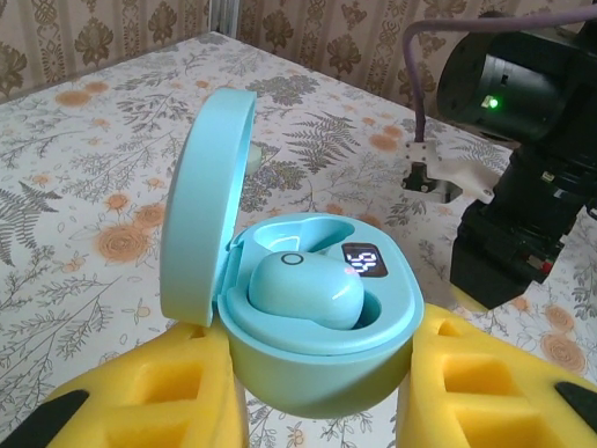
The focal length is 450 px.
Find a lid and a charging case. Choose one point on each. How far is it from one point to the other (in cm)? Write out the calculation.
Lid: pixel (211, 167), depth ≈ 7.2 cm
Charging case: pixel (314, 372), depth ≈ 7.1 cm
Offset across the image ≈ 3.7 cm
Depth offset = 7.2 - 7.1 = 0.1 cm
Total distance = √(offset across the image² + depth offset²) = √(3.7² + 0.1²) = 3.7 cm
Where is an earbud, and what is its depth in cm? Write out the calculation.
Position in the image: (311, 286)
Edge pixels: (253, 274), (362, 300)
Span in pixels = √((362 - 253)² + (300 - 274)²) = 112 px
Real span ≈ 2.0 cm
Depth = focal length × real span / span in pixels = 450 × 2.0 / 112 = 8.0 cm
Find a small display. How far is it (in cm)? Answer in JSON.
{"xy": [362, 256], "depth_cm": 10.0}
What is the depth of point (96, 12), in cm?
64.5
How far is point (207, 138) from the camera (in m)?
0.07
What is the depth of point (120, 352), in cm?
32.0
